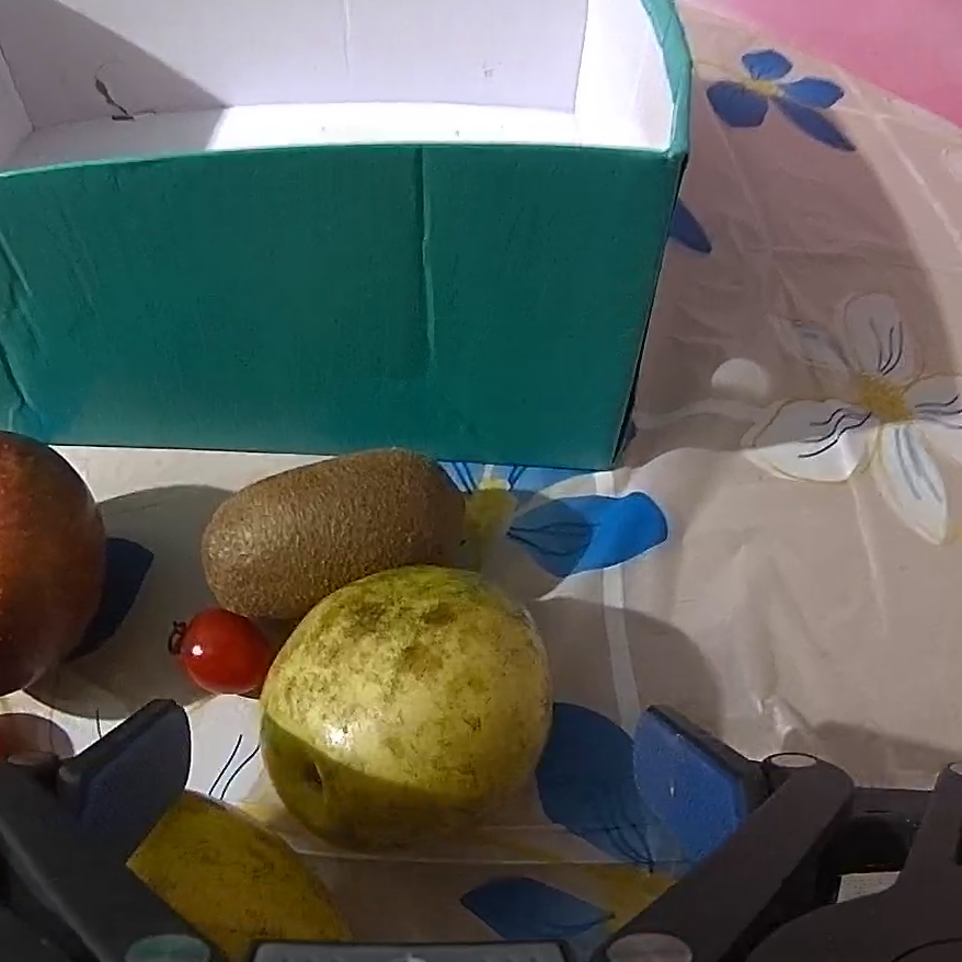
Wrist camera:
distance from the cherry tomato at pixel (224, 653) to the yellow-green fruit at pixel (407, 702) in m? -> That's roughly 0.069 m.
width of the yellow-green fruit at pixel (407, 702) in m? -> The yellow-green fruit at pixel (407, 702): about 0.059 m.
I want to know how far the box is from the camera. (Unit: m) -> It's 0.150 m away.
